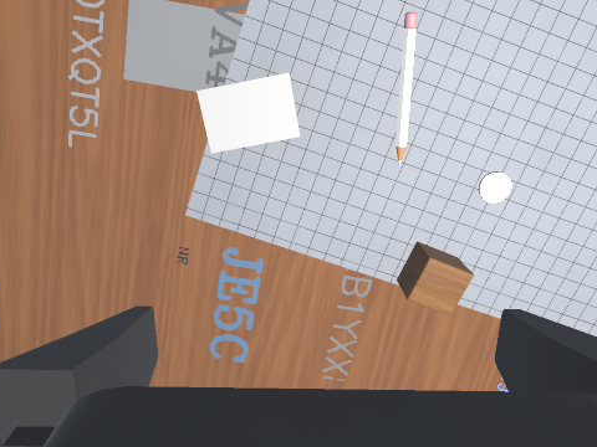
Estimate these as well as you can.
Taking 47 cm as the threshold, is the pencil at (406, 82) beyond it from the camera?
No
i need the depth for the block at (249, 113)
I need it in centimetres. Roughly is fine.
About 28 cm
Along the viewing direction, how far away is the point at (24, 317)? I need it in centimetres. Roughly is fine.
About 34 cm
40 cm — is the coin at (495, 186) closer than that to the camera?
Yes
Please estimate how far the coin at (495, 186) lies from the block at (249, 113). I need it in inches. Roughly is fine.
About 7 in
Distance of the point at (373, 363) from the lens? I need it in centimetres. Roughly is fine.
About 36 cm
